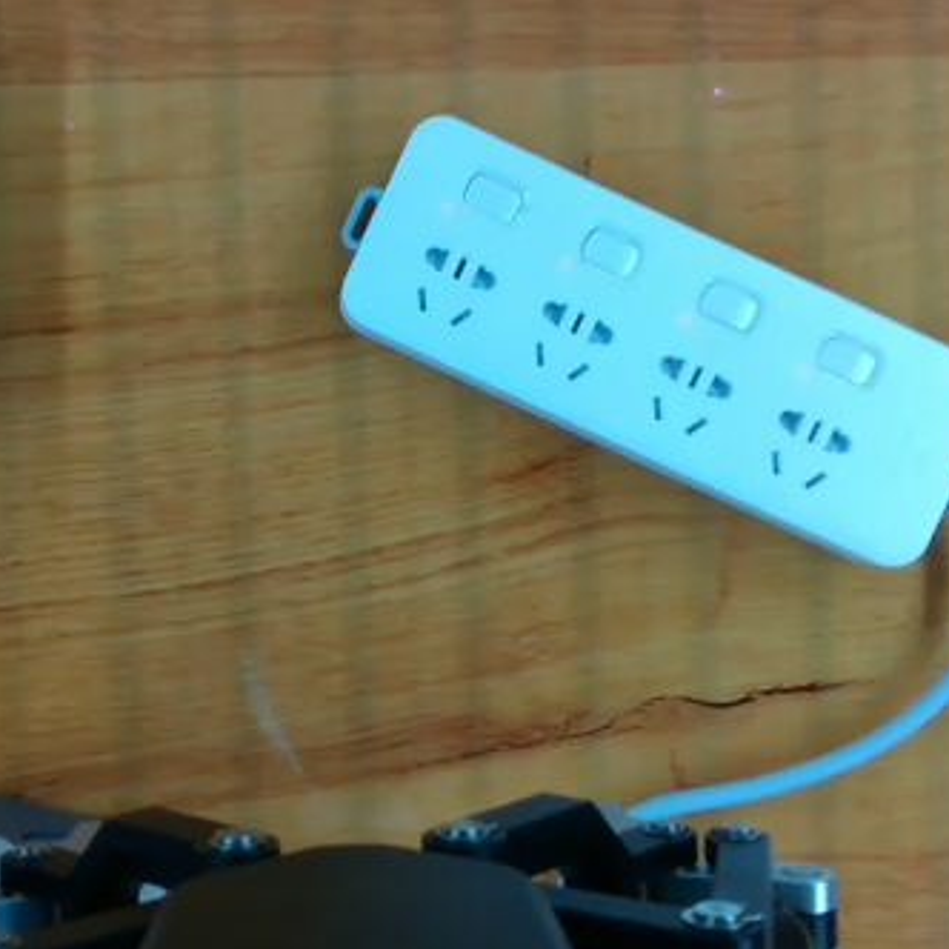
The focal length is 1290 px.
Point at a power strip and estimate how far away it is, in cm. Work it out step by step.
Position in the image: (530, 281)
Opposite edges: (610, 446), (707, 236)
Span in the image = √((707 − 610)² + (446 − 236)²) = 231 px
Real span ≈ 7.5 cm
Distance from the camera = focal length × real span / span in the image = 1290 × 7.5 / 231 = 41.9 cm
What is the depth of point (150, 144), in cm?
44.5
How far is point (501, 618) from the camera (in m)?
0.451
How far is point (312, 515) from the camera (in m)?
0.448
